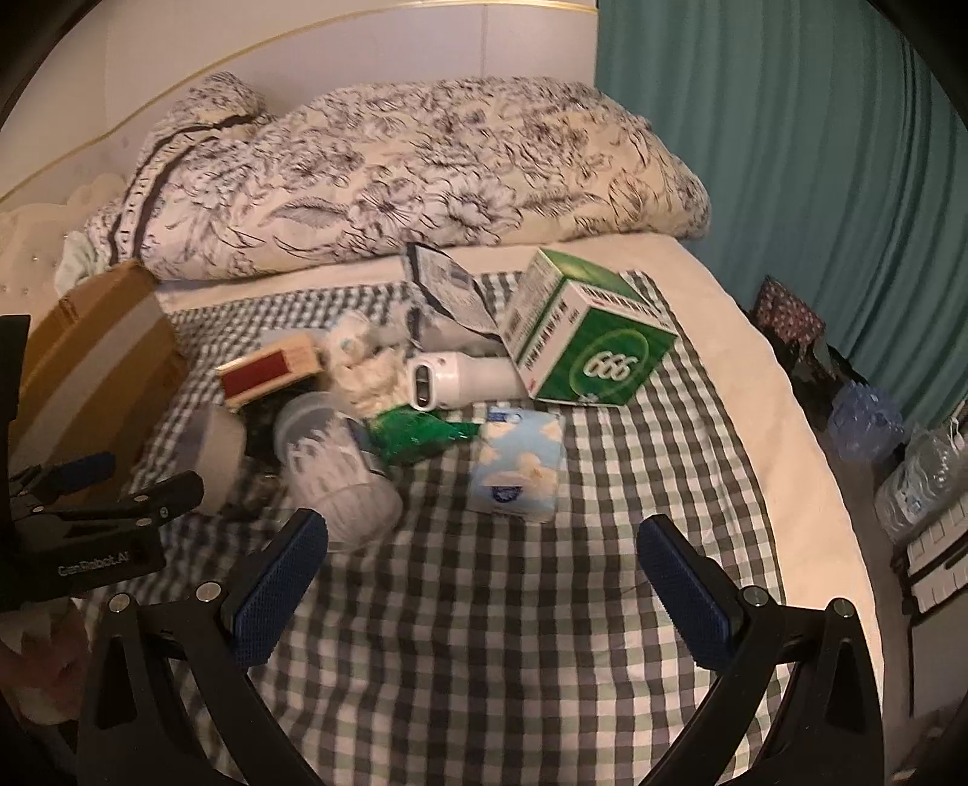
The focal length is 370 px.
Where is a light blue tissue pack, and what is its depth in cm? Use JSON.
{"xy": [519, 457], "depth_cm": 22.9}
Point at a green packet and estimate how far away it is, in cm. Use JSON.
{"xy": [405, 435], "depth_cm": 23.7}
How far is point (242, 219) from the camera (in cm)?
41.3
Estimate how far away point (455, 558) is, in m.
0.204
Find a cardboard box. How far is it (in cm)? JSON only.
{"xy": [582, 337], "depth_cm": 21.3}
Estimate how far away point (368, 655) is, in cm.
16.4
